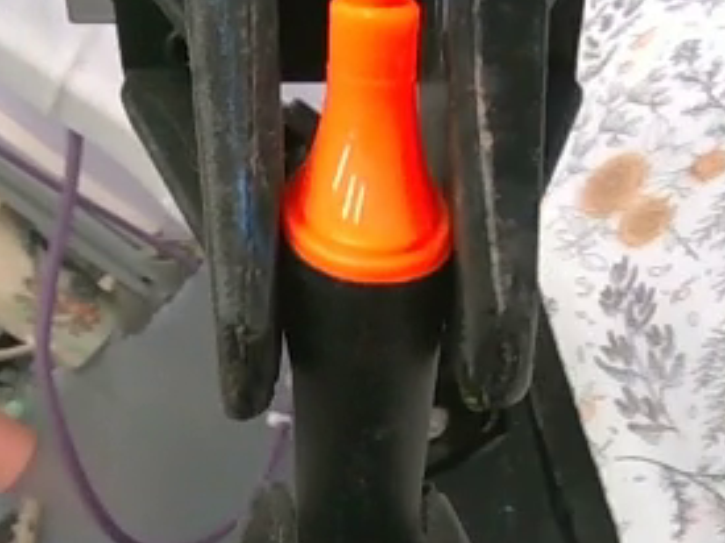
Prompt: At what distance from the camera does the surface at (11,346) appear? Roughly is fine.
Response: approx. 91 centimetres

Prompt: At what distance from the camera does the surface at (101,346) appear? Roughly is fine.
Response: approx. 90 centimetres

Prompt: At what distance from the camera does the surface at (46,209) appear? Roughly is fine.
Response: approx. 83 centimetres

Prompt: At what distance from the camera does the surface at (536,251) appear? Roughly is fine.
Response: approx. 9 centimetres

